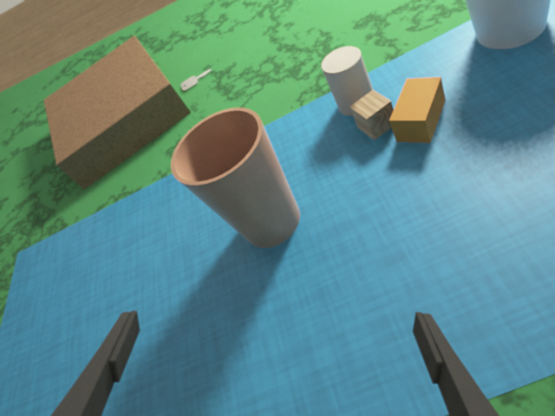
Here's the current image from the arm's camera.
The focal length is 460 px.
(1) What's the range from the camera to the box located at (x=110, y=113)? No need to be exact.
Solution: 555 mm
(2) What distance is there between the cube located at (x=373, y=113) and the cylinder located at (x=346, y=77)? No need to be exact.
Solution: 44 mm
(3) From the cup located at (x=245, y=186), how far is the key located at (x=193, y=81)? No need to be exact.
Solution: 336 mm
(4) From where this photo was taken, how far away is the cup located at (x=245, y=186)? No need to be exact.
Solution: 324 mm
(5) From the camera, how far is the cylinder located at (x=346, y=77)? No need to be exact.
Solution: 411 mm
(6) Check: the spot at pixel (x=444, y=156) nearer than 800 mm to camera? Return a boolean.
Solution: true
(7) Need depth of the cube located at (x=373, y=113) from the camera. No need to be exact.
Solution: 396 mm
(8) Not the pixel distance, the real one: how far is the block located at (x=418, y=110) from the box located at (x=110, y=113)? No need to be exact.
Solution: 363 mm
